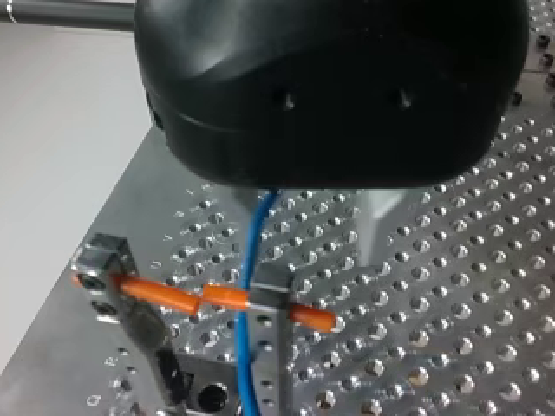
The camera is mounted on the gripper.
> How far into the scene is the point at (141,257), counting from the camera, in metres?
0.298 metres
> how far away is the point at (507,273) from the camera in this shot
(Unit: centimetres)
28.0 centimetres
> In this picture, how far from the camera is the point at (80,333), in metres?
0.264 metres
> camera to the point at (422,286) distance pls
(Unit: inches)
10.8 inches
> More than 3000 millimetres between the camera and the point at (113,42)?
nope
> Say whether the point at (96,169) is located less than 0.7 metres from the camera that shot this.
nope
